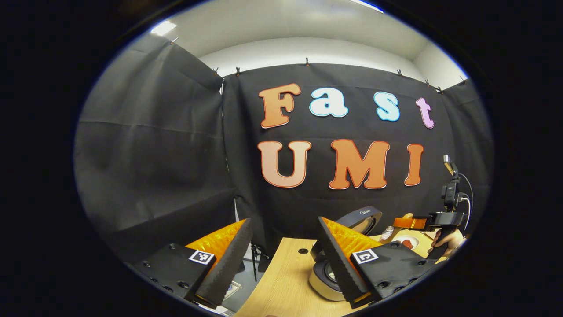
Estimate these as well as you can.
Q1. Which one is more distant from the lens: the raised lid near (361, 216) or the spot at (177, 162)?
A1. the spot at (177, 162)

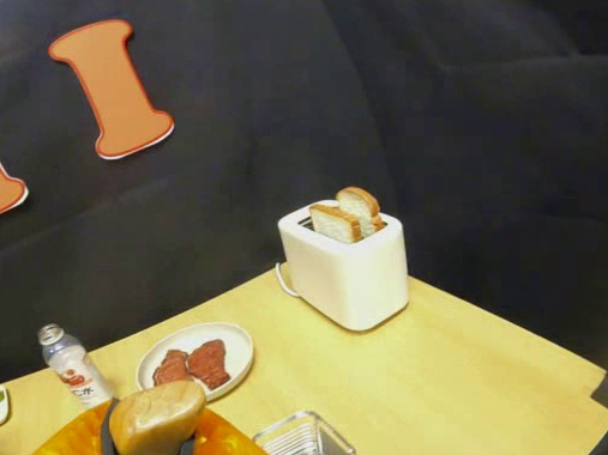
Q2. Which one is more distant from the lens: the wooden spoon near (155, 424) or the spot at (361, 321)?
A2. the spot at (361, 321)

